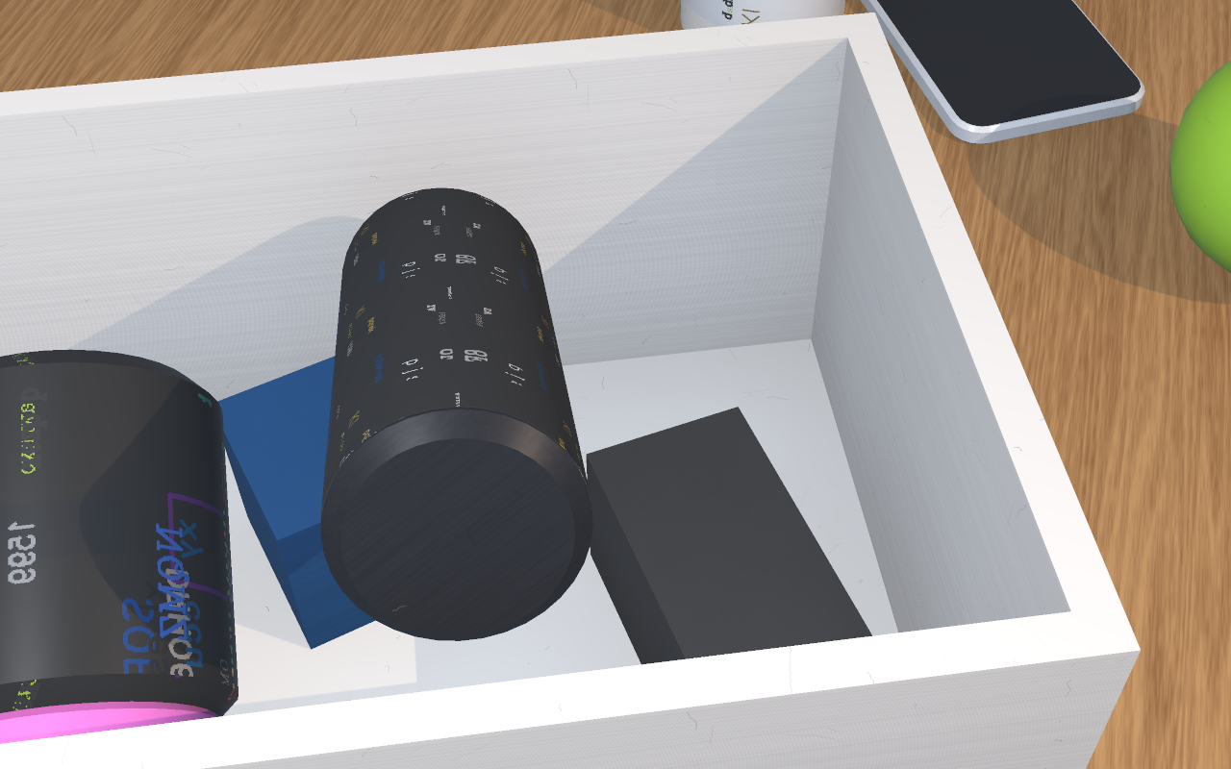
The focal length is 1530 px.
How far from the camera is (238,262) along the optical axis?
0.43m

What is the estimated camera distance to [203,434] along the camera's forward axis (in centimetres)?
37.5

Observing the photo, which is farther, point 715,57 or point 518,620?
point 715,57

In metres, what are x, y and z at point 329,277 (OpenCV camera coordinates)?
(-0.083, -0.031, 0.443)

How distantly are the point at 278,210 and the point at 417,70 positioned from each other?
0.06 m

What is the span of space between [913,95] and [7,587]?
379 millimetres

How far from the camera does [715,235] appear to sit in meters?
0.45

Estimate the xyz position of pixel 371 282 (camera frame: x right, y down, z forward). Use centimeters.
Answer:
(-5.7, -2.4, 35.6)

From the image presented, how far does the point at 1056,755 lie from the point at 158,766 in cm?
17.4

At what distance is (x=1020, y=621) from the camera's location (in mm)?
284

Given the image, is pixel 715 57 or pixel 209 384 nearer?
pixel 715 57

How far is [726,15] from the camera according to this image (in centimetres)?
57.7

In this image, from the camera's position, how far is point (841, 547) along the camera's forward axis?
17.21 inches

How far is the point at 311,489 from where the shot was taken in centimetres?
38.9

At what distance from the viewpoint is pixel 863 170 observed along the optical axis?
40.2cm

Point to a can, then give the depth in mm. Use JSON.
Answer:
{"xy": [450, 426], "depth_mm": 285}

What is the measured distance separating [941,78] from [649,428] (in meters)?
0.20

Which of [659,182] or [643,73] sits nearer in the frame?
[643,73]
